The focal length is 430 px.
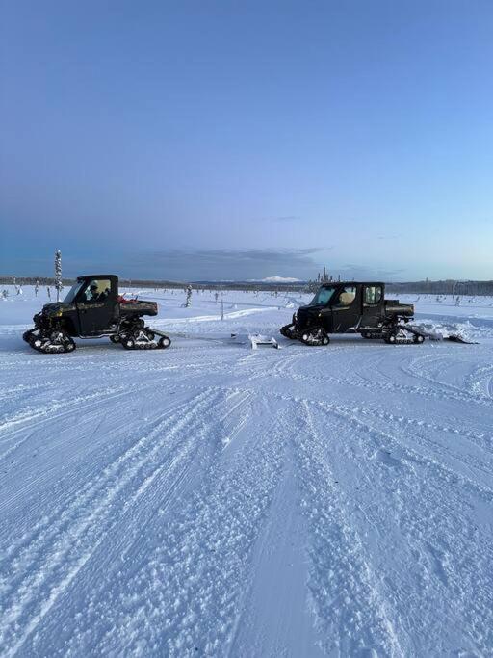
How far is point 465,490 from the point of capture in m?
3.70

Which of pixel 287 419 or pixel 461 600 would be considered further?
pixel 287 419

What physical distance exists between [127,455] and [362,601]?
8.86 ft

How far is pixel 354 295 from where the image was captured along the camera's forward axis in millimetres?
12883

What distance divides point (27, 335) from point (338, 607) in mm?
10386

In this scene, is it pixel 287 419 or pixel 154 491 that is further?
pixel 287 419

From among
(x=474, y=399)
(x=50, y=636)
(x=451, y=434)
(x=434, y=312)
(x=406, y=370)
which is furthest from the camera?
(x=434, y=312)

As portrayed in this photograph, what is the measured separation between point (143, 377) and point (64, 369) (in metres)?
1.95

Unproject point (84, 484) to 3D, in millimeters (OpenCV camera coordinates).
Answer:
(-1423, 1359, 3734)

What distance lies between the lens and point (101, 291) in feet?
37.6

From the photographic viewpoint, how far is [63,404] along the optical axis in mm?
6203

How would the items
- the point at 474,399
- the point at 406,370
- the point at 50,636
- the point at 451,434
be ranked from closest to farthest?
1. the point at 50,636
2. the point at 451,434
3. the point at 474,399
4. the point at 406,370

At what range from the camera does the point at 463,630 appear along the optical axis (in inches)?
86.7

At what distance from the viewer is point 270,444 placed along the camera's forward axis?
470 centimetres

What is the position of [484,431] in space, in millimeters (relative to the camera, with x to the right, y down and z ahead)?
(2922, 1252, 5223)

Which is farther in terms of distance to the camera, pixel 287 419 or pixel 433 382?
pixel 433 382

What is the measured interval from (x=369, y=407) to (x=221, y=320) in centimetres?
1423

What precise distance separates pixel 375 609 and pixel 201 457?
7.63ft

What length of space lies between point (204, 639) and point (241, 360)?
25.3ft

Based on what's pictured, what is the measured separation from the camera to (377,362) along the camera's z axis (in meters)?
9.84

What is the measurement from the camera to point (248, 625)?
2244mm

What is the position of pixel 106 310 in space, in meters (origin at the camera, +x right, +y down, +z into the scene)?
(-3.75, -0.49, 11.40)

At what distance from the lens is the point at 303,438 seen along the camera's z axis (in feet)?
16.0
